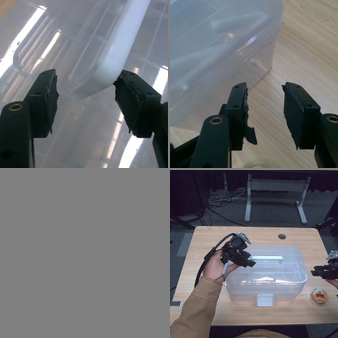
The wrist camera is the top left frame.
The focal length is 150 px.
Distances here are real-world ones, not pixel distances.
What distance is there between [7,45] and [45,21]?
10.3 cm

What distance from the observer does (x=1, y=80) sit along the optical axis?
0.952 feet

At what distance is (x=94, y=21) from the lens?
369 mm

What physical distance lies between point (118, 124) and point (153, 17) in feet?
0.951

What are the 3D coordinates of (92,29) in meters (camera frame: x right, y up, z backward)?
(0.019, 0.128, -0.360)

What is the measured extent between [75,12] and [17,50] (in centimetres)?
17.0

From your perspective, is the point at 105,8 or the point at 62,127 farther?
the point at 105,8

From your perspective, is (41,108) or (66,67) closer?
(41,108)

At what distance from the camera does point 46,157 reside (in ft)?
0.853

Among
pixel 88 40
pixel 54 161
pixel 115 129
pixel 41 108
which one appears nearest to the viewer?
pixel 41 108

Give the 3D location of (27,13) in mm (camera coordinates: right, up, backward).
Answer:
(-134, 167, -351)

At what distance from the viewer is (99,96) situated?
309 millimetres

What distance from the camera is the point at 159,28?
390mm

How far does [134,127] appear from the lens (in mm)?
83

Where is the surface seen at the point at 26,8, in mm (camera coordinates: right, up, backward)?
(-138, 180, -355)

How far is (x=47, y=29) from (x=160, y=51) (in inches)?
10.65

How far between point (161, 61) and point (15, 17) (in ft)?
1.154

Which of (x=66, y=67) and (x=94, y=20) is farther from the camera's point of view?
(x=94, y=20)

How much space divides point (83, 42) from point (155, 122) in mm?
292

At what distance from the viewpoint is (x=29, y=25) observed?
1.119 ft

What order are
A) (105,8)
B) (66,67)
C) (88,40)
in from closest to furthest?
(66,67) < (88,40) < (105,8)

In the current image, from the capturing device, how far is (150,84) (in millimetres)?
336

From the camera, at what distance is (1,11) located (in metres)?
0.342
